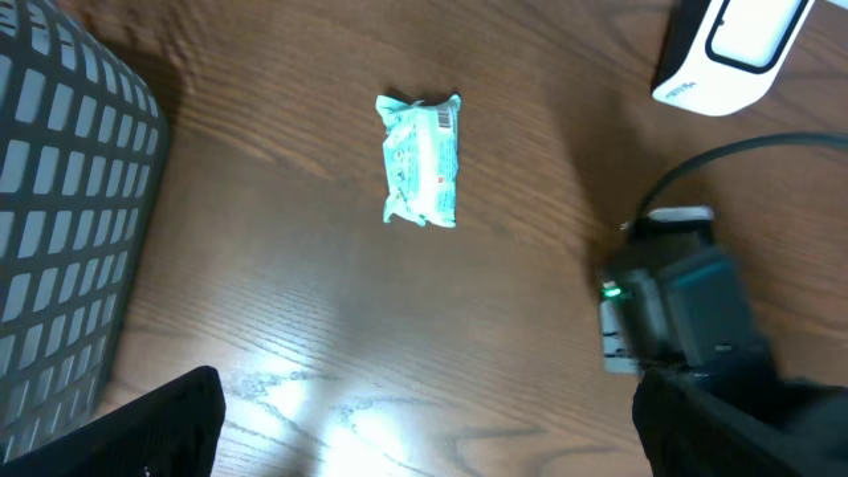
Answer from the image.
Question: Does the teal snack packet seen at [422, 127] sit sideways between the white barcode scanner seen at [732, 35] and the image's left edge?
a) no
b) yes
Answer: b

Question: Turned upside down by a half turn, would the image show the white barcode scanner seen at [732, 35] in its right half?
a) no
b) yes
Answer: a

Question: If the robot must leave behind whichever item appears nearer the top of the photo, which of the white barcode scanner seen at [732, 35] or the teal snack packet seen at [422, 127] does it take?
a) the teal snack packet
b) the white barcode scanner
Answer: a

Question: Scanning the photo from top to bottom, which of the teal snack packet seen at [422, 127] or the white barcode scanner seen at [732, 35] would you reach first?
a) the teal snack packet
b) the white barcode scanner
Answer: b

